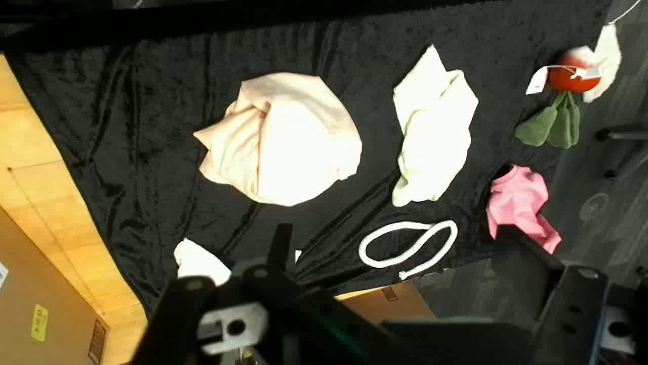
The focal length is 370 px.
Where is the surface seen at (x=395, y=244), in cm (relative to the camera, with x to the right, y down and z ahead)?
(15.3, 13.0, 81.5)

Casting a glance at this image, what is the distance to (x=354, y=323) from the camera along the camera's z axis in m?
0.09

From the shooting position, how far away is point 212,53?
508mm

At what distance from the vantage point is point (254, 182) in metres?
0.56

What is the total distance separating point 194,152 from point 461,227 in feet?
1.97

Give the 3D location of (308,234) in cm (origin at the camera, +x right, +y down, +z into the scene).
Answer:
(-3.5, 9.7, 72.5)

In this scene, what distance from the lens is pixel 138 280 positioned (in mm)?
671

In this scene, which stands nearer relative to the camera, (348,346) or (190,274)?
(348,346)

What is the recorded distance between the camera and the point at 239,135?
54.5 cm

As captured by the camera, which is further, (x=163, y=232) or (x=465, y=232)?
(x=465, y=232)

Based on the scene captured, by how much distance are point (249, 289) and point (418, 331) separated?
0.161 ft

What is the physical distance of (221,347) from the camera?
112 mm

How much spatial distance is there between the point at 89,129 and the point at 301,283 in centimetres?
48.3

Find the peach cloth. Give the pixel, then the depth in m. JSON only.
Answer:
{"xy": [304, 142], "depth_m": 0.531}

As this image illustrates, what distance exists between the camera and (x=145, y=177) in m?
0.57

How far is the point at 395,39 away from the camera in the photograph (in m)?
0.57

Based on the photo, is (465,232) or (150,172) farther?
(465,232)

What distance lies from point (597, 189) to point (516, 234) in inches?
101.23
